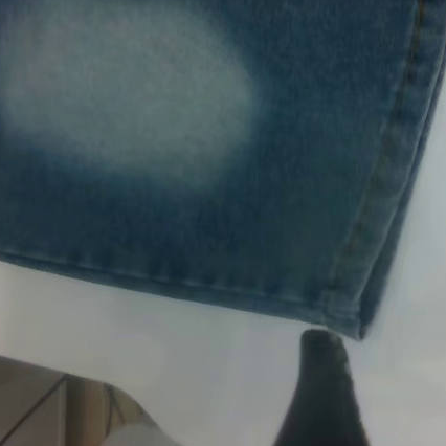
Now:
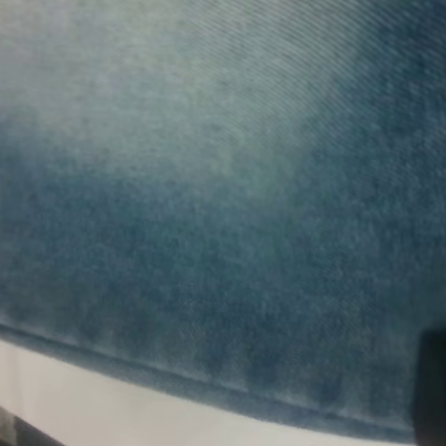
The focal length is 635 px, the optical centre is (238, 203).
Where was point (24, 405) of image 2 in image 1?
out of view
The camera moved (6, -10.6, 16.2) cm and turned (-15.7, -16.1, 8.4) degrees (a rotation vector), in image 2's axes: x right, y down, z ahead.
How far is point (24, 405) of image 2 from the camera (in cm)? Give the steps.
Match in image 1: out of view, so can't triangulate
Depth by eye ≈ 26.8 cm
